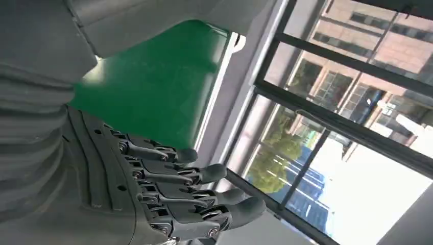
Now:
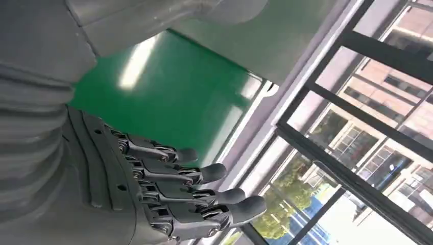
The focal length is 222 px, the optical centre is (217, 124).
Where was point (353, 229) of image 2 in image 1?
[343, 166]
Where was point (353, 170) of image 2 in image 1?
[335, 111]
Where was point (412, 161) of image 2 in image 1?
[385, 92]
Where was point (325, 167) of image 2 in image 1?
[308, 115]
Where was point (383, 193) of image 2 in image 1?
[365, 126]
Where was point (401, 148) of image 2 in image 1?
[374, 82]
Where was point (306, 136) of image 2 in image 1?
[285, 88]
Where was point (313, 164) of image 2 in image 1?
[298, 115]
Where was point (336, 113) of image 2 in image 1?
[309, 61]
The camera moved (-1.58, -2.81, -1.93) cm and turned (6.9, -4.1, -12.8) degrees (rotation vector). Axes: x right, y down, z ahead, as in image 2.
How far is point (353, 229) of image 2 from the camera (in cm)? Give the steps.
Match in image 1: (343, 166)
Lens distortion: small
Corrected for the turn = (343, 166) rotated by (-6.9, 4.1, 12.8) degrees = (354, 228)
Parallax in x = 354 - 353 = 1 px, too small to triangulate
Depth by eye: about 207.0 cm
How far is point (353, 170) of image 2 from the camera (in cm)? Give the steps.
Match in image 1: (335, 111)
Lens distortion: small
Corrected for the turn = (335, 111) rotated by (-6.9, 4.1, 12.8) degrees = (354, 167)
Parallax in y = 167 - 170 = -3 px, too small to triangulate
Depth by eye: about 214.2 cm
